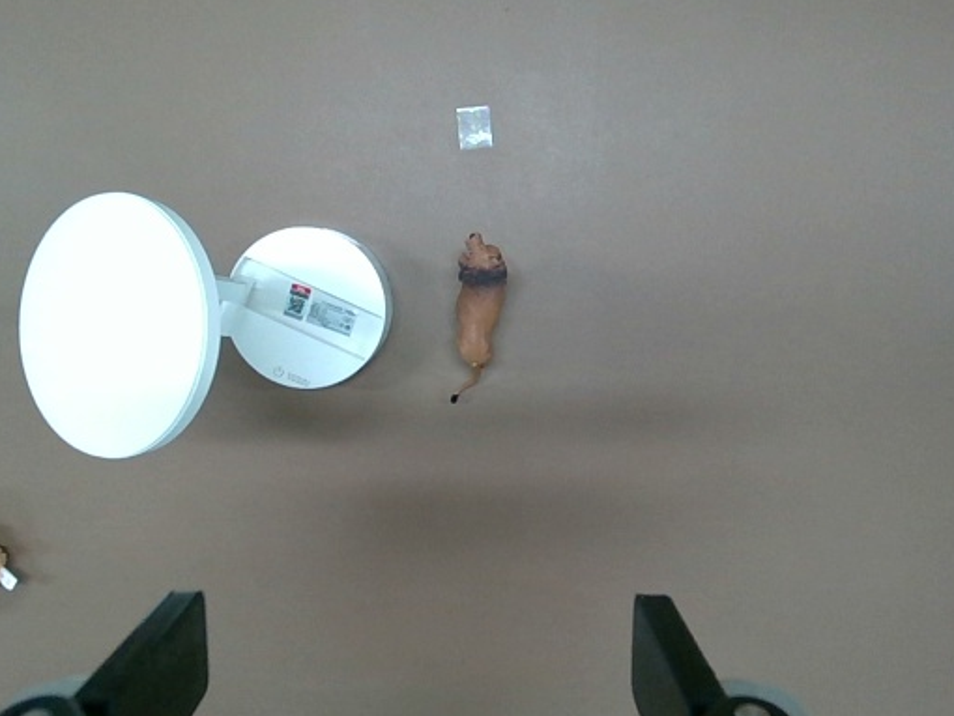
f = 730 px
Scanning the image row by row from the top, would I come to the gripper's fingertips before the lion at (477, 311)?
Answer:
no
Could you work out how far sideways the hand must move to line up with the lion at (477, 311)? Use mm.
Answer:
17 mm right
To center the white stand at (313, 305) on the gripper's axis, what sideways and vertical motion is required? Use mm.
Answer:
103 mm left and 53 mm up
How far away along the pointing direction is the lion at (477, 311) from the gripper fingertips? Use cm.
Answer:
34.1 cm
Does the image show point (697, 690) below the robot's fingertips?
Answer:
yes
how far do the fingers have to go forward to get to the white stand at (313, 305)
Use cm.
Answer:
36.9 cm
